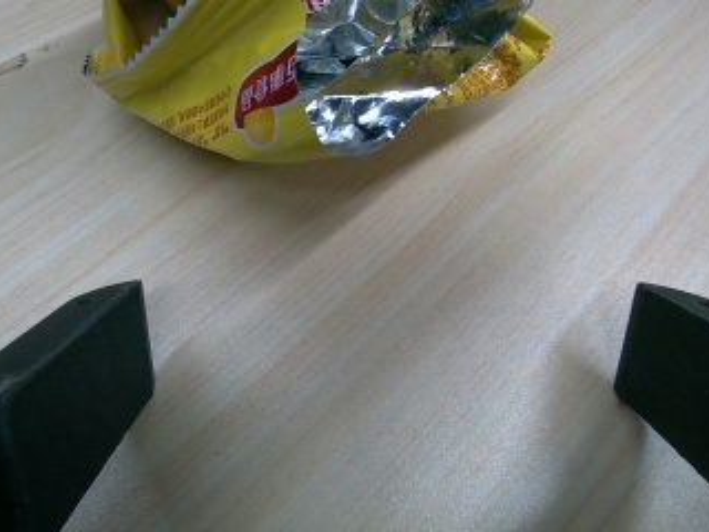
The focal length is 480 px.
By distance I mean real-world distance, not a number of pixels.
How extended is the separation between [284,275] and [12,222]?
6.8 cm

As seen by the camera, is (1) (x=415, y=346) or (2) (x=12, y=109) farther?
(2) (x=12, y=109)

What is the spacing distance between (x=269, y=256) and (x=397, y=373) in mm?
39

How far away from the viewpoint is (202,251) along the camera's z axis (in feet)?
0.361

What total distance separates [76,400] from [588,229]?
0.360 feet

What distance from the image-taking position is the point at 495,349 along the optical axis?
102 millimetres

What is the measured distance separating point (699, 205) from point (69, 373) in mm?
138

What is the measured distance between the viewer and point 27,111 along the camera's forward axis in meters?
0.128

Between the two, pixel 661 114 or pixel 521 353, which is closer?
pixel 521 353

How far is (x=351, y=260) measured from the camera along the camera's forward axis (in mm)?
110

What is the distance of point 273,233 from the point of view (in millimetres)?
113

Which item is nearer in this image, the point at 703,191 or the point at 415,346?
the point at 415,346

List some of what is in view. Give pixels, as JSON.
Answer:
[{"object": "wrapper", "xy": [315, 76]}]

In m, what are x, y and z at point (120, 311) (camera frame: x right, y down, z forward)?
(-0.036, 0.007, 0.072)

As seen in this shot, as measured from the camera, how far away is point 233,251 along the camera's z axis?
4.34 inches

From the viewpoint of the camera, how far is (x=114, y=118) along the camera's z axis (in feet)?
0.418

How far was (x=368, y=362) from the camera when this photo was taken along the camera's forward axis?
10.0 centimetres

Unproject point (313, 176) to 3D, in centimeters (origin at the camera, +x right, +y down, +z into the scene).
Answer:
(-1.0, -2.2, 12.0)
